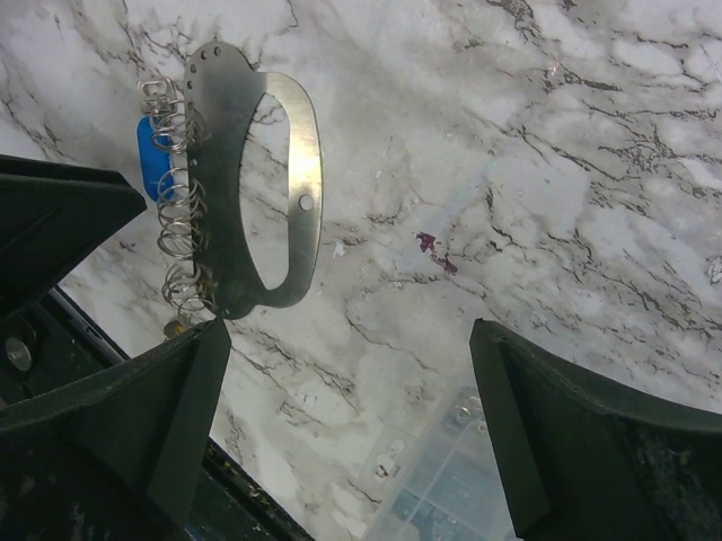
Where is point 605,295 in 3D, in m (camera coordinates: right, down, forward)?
(0.102, 0.009, 0.187)

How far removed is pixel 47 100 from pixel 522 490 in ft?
1.113

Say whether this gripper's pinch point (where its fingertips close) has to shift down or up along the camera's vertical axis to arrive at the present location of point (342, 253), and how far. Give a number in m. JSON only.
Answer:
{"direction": "up", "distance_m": 0.030}

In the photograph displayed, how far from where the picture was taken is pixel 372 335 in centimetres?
23.5

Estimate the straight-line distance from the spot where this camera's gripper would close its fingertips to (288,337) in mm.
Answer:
115

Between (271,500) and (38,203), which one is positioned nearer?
(38,203)

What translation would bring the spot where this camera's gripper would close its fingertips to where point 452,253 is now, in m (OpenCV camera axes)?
(0.047, -0.029, 0.058)

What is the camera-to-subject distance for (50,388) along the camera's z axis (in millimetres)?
362

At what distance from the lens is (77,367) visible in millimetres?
344

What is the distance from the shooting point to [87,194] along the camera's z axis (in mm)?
199

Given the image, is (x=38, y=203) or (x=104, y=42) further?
(x=104, y=42)

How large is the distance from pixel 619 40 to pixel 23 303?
0.870ft

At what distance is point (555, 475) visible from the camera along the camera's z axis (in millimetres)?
84

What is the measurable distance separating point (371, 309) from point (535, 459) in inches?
5.61

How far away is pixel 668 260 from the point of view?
0.572 feet

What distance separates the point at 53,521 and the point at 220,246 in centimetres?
20.0

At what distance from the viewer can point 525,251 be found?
19.4 cm

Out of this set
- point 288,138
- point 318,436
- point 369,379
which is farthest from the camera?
point 318,436

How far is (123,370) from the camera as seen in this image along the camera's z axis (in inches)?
3.93

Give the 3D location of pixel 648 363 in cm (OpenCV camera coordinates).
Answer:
(12.1, 3.8, 18.7)

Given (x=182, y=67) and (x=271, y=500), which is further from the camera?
(x=271, y=500)

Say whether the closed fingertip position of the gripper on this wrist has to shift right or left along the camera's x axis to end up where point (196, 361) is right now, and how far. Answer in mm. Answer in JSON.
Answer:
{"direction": "left", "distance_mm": 41}

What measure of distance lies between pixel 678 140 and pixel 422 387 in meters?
0.156

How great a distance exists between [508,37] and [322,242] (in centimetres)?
12.5

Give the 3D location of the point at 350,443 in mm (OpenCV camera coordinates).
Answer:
(-8, 100, 260)

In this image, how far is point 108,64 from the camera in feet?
0.832

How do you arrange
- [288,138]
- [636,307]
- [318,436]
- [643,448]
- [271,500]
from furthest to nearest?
[271,500], [318,436], [288,138], [636,307], [643,448]
